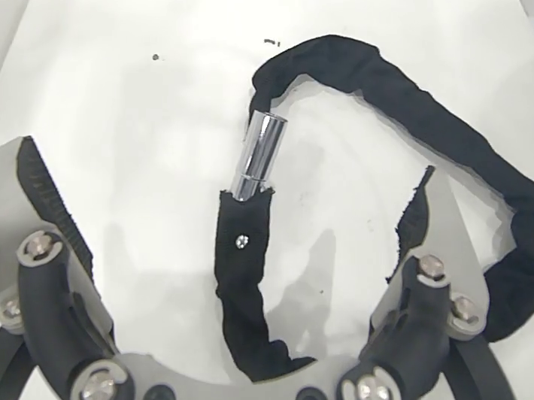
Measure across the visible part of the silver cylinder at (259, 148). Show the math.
True size ≈ 4.7 cm
Endpoints: (242, 200), (271, 114)
Apparent size = √((271 − 242)² + (200 − 114)²) = 91 px
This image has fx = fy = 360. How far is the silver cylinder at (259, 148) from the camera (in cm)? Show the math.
Distance from the camera = focal length × true size / apparent size = 360 × 4.7 / 91 = 18.6 cm
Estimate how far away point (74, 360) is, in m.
0.066
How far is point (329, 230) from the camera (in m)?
0.208
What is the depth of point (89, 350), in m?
0.069
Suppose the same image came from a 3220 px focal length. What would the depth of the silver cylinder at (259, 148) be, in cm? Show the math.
Distance from the camera = focal length × true size / apparent size = 3220 × 4.7 / 91 = 166.3 cm
